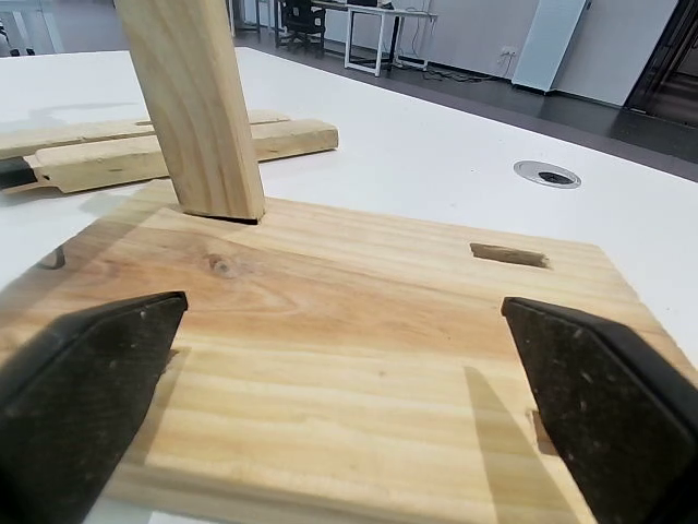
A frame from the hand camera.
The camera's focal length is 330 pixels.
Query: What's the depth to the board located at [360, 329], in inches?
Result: Close to 4.7 in.
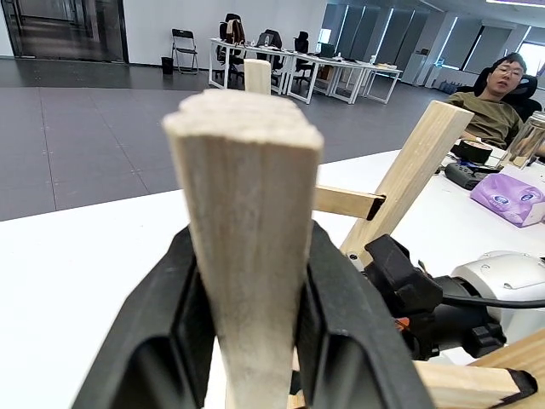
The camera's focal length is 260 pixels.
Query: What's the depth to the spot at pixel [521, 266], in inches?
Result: Close to 8.2 in.
